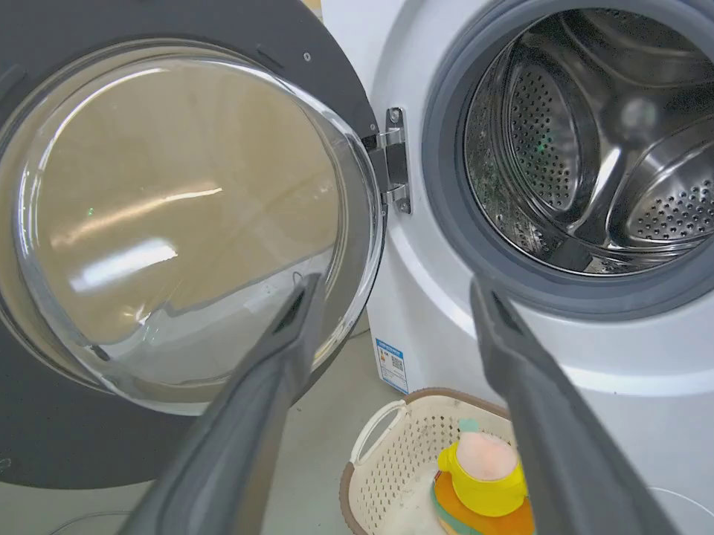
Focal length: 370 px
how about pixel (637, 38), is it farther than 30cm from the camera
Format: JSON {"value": true}
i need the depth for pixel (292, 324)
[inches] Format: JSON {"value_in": 3.6}
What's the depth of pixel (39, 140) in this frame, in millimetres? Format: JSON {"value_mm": 313}
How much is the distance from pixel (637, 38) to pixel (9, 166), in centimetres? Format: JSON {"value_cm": 78.5}
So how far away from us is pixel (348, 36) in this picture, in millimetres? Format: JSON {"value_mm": 442}
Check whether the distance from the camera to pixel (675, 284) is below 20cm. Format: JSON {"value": false}
